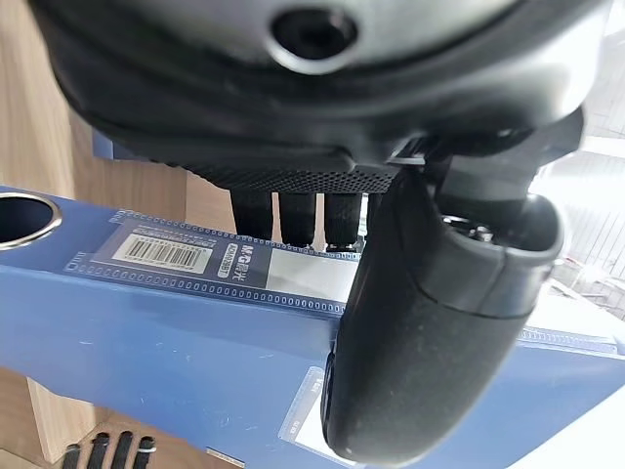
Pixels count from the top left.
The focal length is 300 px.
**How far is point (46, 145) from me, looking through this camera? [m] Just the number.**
0.389

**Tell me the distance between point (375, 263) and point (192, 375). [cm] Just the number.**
10.8

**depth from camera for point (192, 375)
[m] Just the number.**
0.131

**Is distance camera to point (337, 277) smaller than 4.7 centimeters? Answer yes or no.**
No.

